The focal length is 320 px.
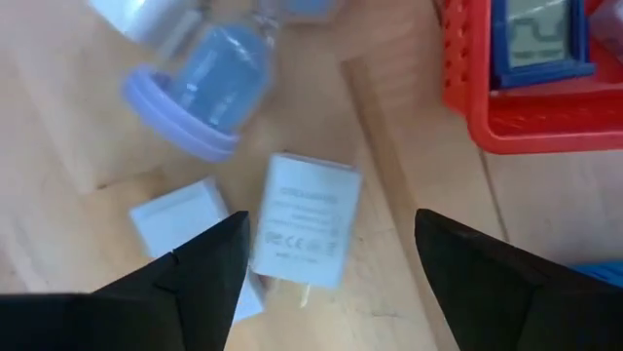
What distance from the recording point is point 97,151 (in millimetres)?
141

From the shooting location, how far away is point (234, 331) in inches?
6.08

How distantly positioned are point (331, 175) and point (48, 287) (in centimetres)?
15.1

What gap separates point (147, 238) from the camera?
0.132 meters

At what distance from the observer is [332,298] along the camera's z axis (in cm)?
15.0

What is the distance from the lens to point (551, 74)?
0.369 ft

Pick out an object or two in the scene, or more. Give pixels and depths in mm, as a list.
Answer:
- lavender cap (178, 120): 99 mm
- white charger block (304, 234): 121 mm
- grey screen (540, 35): 115 mm
- red tray (531, 107): 109 mm

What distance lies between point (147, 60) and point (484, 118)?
12.9 cm

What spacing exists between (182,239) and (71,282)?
7.2cm

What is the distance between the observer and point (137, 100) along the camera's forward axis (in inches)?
3.89

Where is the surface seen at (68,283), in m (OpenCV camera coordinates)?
(-0.118, 0.054, 0.153)

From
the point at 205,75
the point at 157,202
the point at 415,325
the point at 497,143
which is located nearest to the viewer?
the point at 497,143

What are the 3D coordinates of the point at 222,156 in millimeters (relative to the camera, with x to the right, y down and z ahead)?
(-31, -6, 114)

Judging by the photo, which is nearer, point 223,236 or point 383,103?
point 223,236

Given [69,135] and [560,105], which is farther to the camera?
[69,135]

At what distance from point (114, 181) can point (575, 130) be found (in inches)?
6.71

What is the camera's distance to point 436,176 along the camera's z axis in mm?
138

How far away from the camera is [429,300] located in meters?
0.148
